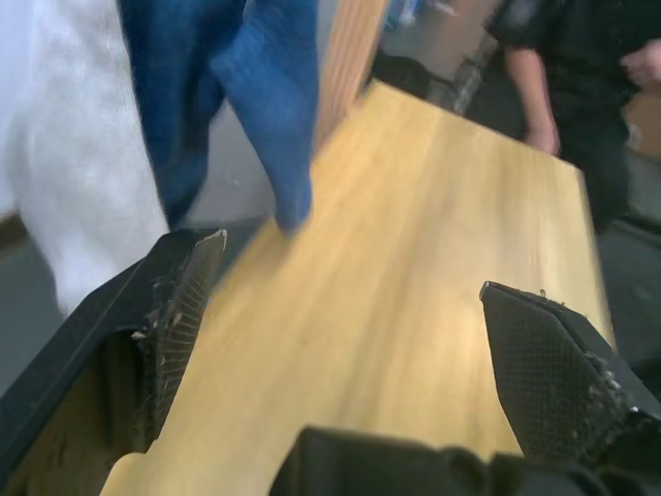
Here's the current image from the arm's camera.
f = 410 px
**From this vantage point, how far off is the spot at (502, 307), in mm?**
Around 94 mm

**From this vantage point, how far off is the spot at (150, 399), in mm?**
Around 65 mm

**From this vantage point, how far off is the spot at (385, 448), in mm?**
Around 54 mm

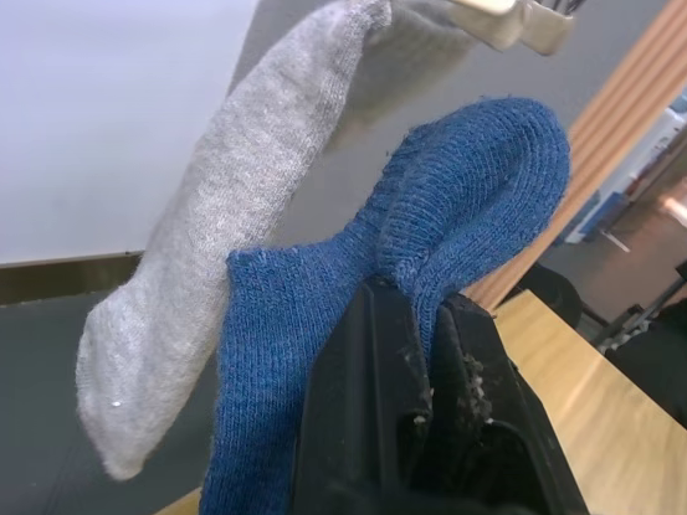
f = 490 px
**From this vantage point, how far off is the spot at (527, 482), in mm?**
Around 59 mm

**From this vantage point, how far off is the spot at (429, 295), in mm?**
Around 90 mm

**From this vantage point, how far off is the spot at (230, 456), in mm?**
Around 88 mm

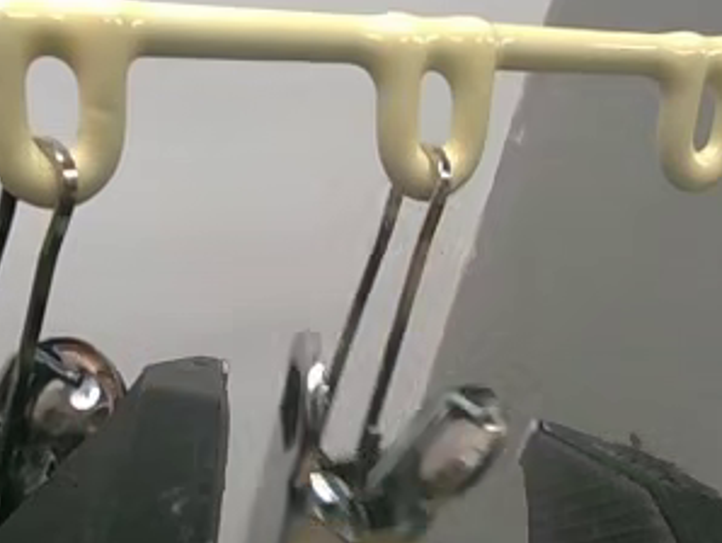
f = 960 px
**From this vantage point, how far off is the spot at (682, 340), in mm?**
Around 740 mm

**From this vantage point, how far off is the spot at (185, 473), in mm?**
Around 77 mm

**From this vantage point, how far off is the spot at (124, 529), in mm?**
Around 69 mm

